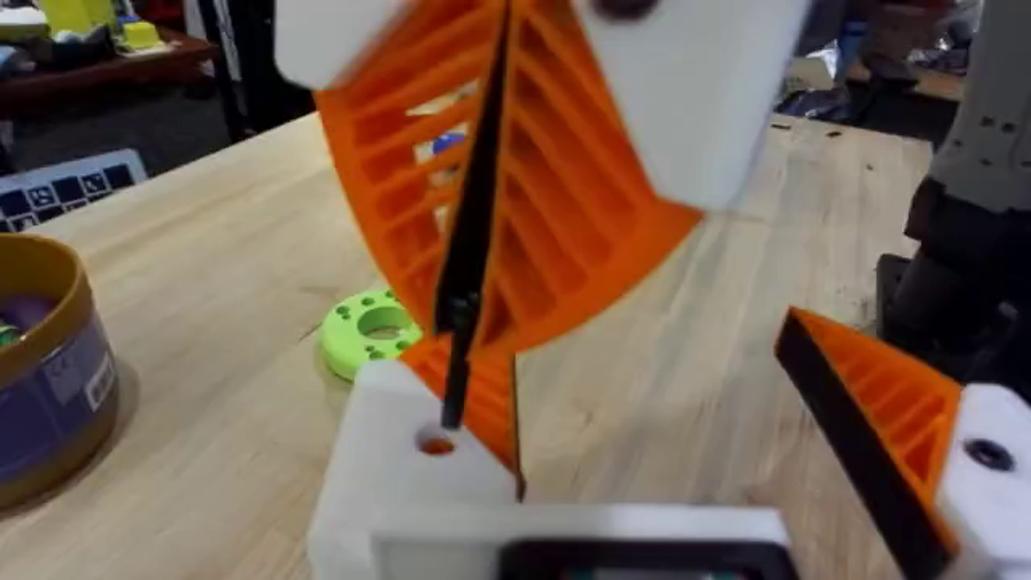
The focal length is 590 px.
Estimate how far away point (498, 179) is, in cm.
12.5
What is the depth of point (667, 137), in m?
0.10
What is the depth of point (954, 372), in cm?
40.0
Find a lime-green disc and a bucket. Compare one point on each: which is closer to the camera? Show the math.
Lime-green disc: pixel (374, 329), depth: about 43.1 cm
Bucket: pixel (39, 387), depth: about 28.3 cm
Comparison: 28.3 < 43.1
Answer: bucket
